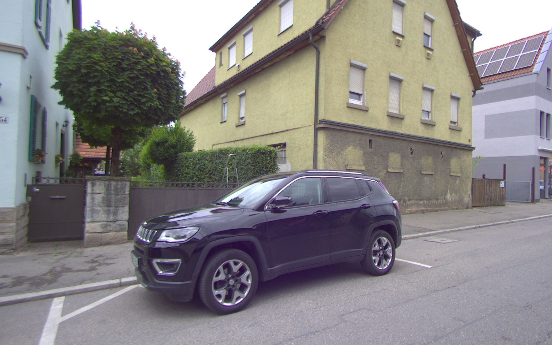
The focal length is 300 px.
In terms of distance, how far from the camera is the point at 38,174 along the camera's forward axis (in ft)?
26.2

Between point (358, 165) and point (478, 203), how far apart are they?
9166 mm

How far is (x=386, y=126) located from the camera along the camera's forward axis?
11573 millimetres

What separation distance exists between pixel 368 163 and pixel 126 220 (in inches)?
315

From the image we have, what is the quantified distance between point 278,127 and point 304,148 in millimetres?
1767

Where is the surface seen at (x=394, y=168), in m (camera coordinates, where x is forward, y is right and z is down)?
(11.73, 4.57, -0.15)

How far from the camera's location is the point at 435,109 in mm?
13411

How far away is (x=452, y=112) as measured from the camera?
1427 cm

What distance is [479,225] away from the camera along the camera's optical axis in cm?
1006

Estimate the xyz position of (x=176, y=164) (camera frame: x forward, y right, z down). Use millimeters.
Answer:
(14246, -4638, -379)

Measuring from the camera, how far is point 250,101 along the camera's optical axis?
13827 millimetres

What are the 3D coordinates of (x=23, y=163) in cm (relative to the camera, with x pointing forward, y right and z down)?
(654, -543, -18)

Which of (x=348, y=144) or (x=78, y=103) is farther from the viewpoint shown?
(x=348, y=144)

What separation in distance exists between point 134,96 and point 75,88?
1250 mm

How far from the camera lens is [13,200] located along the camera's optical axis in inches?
233

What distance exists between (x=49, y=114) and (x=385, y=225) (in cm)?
1033

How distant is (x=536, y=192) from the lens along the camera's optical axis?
2015cm

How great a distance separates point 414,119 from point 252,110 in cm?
686

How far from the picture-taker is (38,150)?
24.5 ft

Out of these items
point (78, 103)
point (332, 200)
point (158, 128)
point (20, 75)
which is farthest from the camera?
point (158, 128)

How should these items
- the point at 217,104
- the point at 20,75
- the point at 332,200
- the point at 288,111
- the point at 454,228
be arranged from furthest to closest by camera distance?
the point at 217,104
the point at 288,111
the point at 454,228
the point at 20,75
the point at 332,200

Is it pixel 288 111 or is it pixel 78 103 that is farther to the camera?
pixel 288 111

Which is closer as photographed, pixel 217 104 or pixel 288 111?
pixel 288 111
